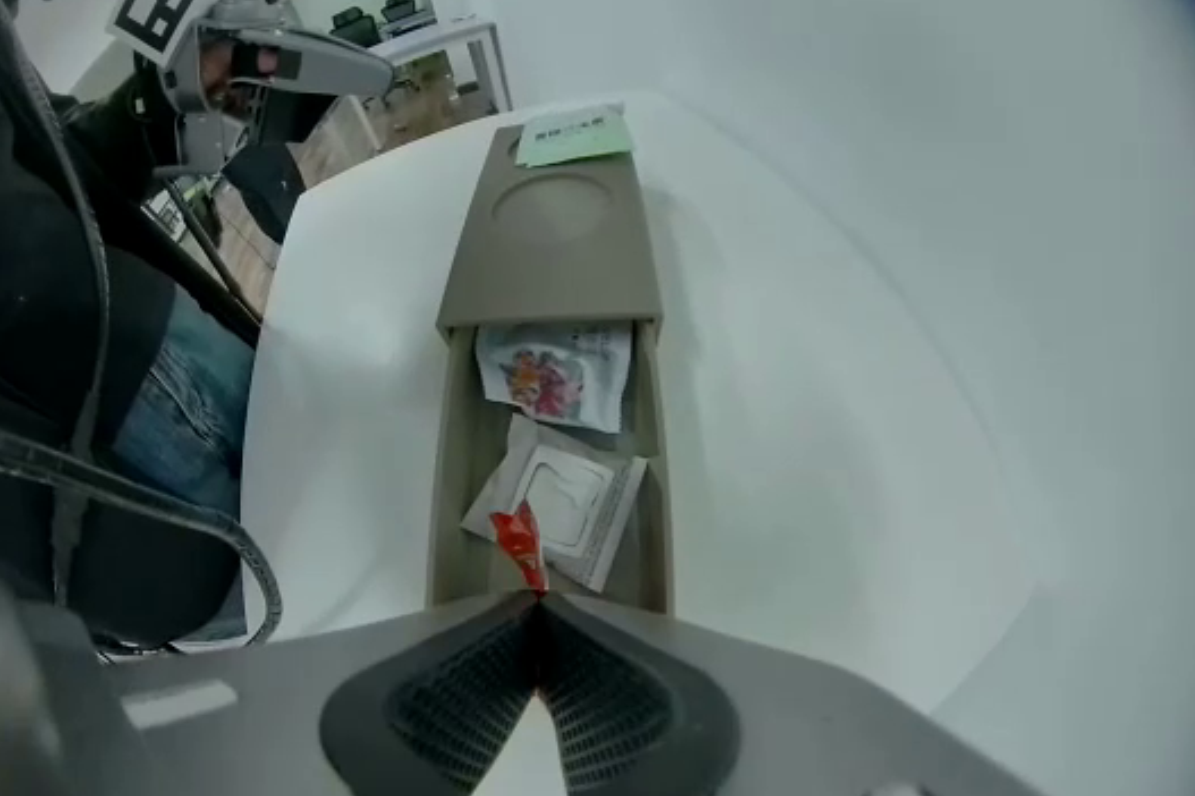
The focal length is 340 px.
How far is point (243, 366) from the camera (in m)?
0.288
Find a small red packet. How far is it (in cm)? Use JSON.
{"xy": [520, 540], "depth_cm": 12.0}
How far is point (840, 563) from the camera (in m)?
0.160
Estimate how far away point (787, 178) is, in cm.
28.0
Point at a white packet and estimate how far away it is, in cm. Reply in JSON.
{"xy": [565, 375], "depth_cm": 19.4}
